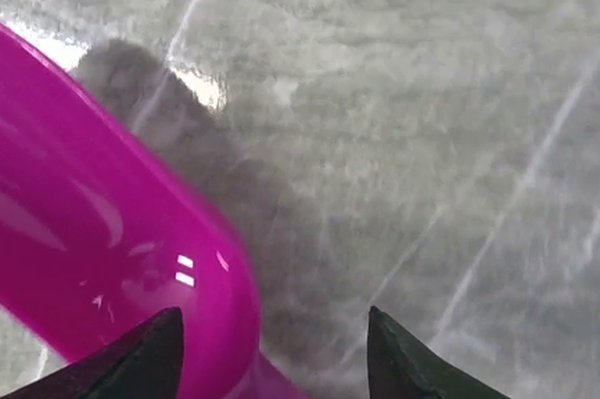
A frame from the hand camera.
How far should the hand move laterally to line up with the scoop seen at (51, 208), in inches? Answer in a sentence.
Measured sideways from the fingers, the position of the scoop seen at (51, 208) is 2.2 inches left.
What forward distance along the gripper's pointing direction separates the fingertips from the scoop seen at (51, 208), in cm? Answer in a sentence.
Along the tool axis, the scoop seen at (51, 208) sits beyond the tool tip by 1.7 centimetres.
